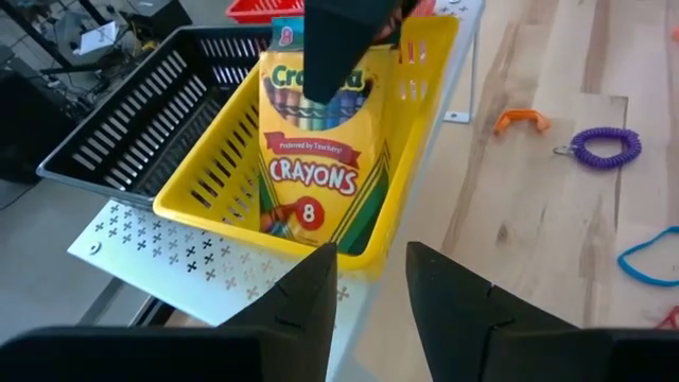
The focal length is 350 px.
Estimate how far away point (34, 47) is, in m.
2.362
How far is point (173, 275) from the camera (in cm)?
20.6
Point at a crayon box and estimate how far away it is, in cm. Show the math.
Pixel: (324, 150)
Edge pixels: (259, 133), (384, 139)
Size in the image = sqrt((384 - 259)^2 + (139 - 133)^2) = 125 px
Physical size: about 6.4 cm
Distance from the camera = focal length * physical size / size in the image = 350 * 6.4 / 125 = 17.9 cm
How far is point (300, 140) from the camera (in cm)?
16.8
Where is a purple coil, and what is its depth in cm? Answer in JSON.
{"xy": [599, 133], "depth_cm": 33.9}
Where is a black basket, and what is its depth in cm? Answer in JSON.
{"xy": [119, 157], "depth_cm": 24.4}
